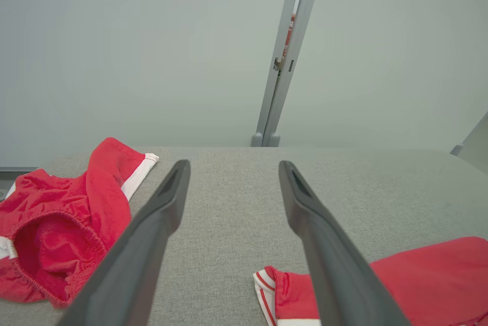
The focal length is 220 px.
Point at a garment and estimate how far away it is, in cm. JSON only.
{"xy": [40, 246], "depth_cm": 23.3}
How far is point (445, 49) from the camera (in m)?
0.71
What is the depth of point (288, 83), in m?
0.72
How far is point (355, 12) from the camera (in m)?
0.61
